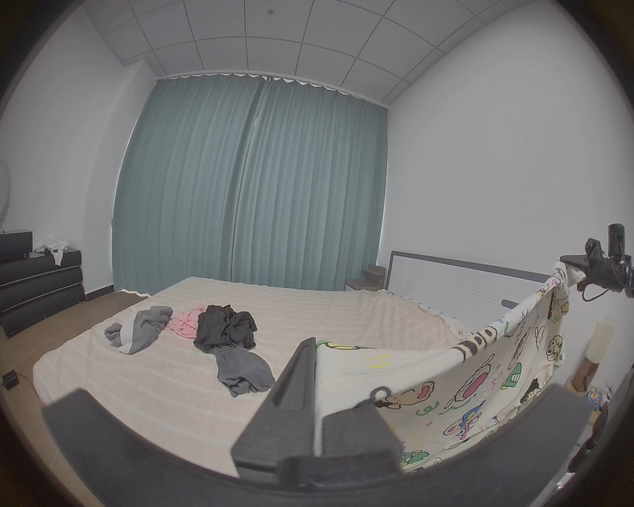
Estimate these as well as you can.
Where along the depth axis is pixel 162,217, counting from the camera? Give it in meters. No need to be exact. Leave out the unit.
Answer: 1.5
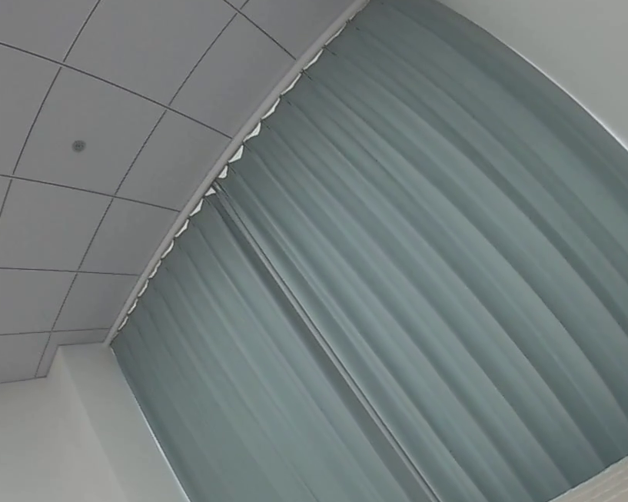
Where along the depth axis is pixel 152,395, counting from the camera? Give it in meters. No need to be exact. Leave out the unit.
Answer: 2.8
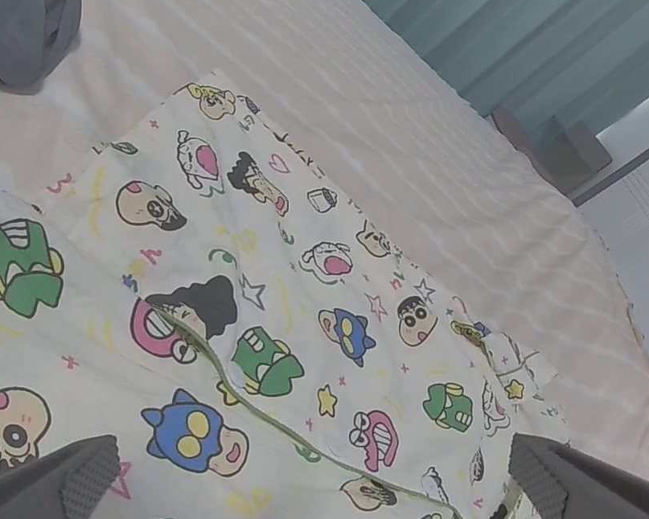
Where along the depth axis is pixel 378,76, counting from the camera? Give it in meters. No need to be exact. Leave out the unit.
Answer: 0.7
